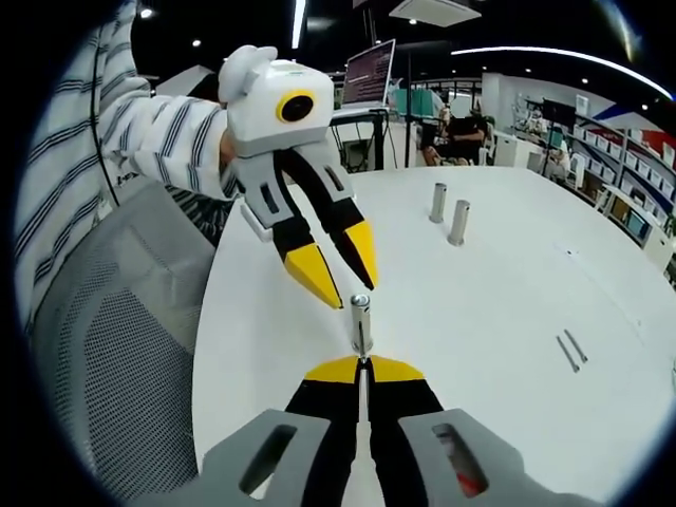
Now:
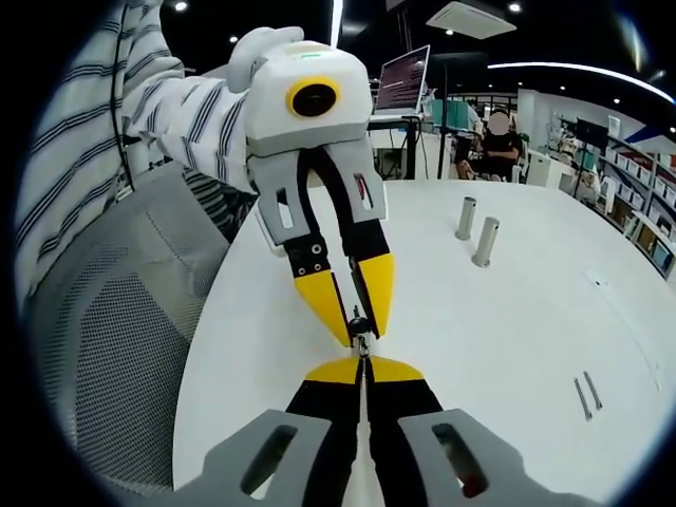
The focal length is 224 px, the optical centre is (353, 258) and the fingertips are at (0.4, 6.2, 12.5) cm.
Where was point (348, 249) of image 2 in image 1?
[328, 228]
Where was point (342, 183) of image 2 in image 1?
[316, 174]
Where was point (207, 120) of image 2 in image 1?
[178, 136]
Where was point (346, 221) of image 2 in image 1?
[324, 203]
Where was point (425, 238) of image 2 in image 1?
[400, 224]
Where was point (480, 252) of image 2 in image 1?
[454, 233]
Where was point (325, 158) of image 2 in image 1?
[297, 157]
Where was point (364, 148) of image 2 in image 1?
[329, 146]
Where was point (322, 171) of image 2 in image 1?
[292, 170]
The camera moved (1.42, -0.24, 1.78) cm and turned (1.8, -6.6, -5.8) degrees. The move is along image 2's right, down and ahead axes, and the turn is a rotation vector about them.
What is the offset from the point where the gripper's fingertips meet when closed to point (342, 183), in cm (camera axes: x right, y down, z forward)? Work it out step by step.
Same point in image 1: (316, 174)
Lens distortion: small
With the camera's turn undone = (316, 174) rotated by (-1.8, 6.6, 5.8) degrees = (350, 181)
Disparity in x = 350 - 342 = 8 px, too small to triangulate
Depth by eye ≈ 13.1 cm
Right of the camera ≈ -0.6 cm
Down from the camera ≈ -4.6 cm
Offset = (right, down, depth) - fingertips = (-0.6, -4.6, 13.1) - (0.4, 6.2, 12.5) = (-1.0, -10.8, 0.6) cm
Would closing now pinch that exact spot? no
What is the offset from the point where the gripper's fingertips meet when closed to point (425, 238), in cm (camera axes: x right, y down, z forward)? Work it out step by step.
Same point in image 1: (400, 224)
Lens distortion: small
With the camera's turn undone = (400, 224) rotated by (-1.8, 6.6, 5.8) degrees = (430, 237)
Disparity in x = 430 - 425 = 5 px, too small to triangulate
Depth by eye ≈ 32.4 cm
Right of the camera ≈ 10.8 cm
Down from the camera ≈ -3.1 cm
Offset = (right, down, depth) - fingertips = (10.8, -3.1, 32.4) - (0.4, 6.2, 12.5) = (10.4, -9.3, 19.9) cm
Would closing now pinch that exact spot? no
